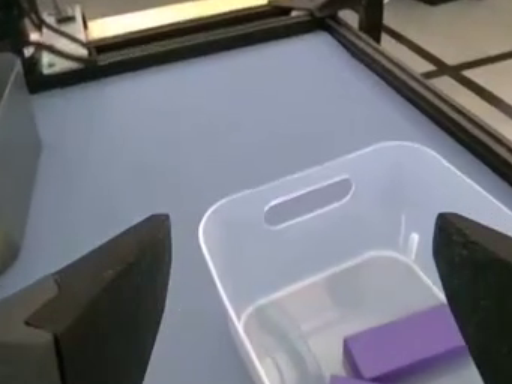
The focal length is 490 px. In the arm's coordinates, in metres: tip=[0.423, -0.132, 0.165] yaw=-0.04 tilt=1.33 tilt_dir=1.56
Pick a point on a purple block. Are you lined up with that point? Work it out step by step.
Purple block: pixel (404, 347)
Spot straight below the gripper: below the image
Error right in the image ~ 0.052 m
Error up in the image ~ 0.065 m
Image right, in the arm's axes = (cos(yaw), sin(yaw)) = (cos(-0.04), sin(-0.04)) = (0.999, -0.040)
Image up, in the arm's axes = (-sin(yaw), cos(yaw)) = (0.040, 0.999)
Move = error right * image right + error up * image up = 0.052 * (0.999, -0.040) + 0.065 * (0.040, 0.999) = (0.055, 0.063) m
Target = tip + move = (0.423, -0.132) + (0.055, 0.063) = (0.478, -0.069) m
Distance to move = sqrt(0.055**2 + 0.063**2) = 0.084 m
Lined up (within 0.02 m)? 0.084 >= 0.02, so no
